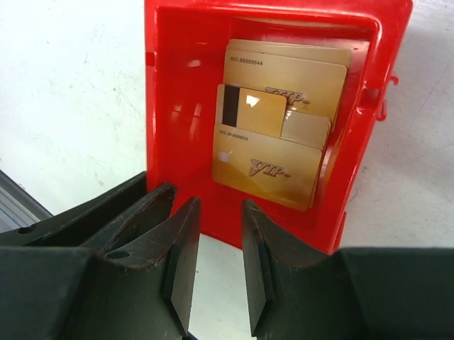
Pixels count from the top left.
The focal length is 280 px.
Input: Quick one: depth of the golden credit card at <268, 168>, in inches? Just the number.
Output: 8.5
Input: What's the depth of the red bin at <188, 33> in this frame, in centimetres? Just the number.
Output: 16.2
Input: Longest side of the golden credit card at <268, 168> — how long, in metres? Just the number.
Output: 0.084
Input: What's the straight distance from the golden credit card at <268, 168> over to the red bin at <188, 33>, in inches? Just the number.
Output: 4.3
